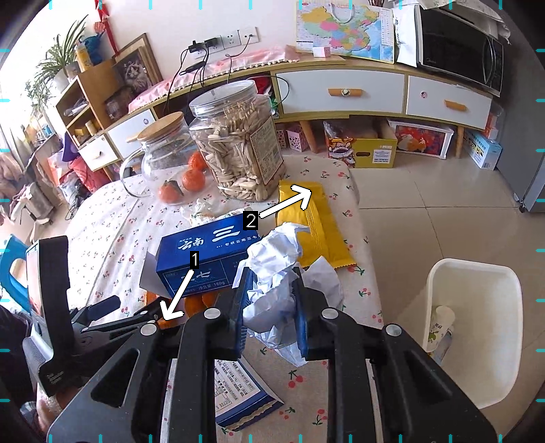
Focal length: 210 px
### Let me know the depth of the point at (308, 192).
about 10 inches

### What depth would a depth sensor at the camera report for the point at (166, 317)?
about 8 inches

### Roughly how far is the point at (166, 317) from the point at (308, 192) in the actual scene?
about 9 inches

